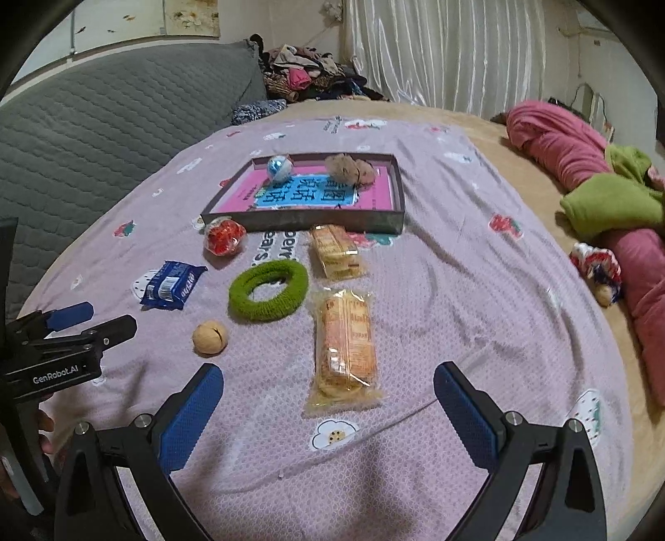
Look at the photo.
From the tray seen at (307,220), how far is the spot at pixel (337,380)?
a) 232 mm
b) 63 mm
c) 121 mm
a) 232 mm
The spot at pixel (240,451) or the spot at pixel (495,371): which one is farther away from the camera?
a) the spot at pixel (495,371)
b) the spot at pixel (240,451)
a) the spot at pixel (495,371)
Give the depth of the tray seen at (307,220) relative to the camera.
a) 694 mm
b) 337 mm
b) 337 mm
